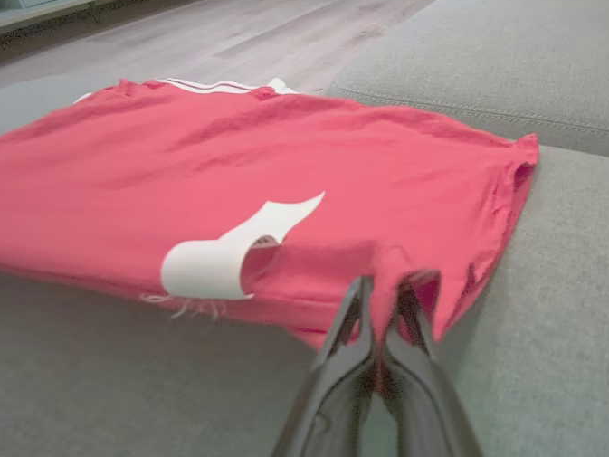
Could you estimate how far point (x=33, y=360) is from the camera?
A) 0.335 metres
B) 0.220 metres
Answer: B
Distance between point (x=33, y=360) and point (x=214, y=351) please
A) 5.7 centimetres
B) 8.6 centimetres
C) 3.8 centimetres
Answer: B
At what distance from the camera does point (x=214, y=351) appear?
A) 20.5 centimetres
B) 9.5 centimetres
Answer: A
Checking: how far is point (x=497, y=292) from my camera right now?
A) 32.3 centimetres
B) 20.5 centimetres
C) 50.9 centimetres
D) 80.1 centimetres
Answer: B
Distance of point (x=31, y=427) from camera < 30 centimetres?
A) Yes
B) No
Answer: A
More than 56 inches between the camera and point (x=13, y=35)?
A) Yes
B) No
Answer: A
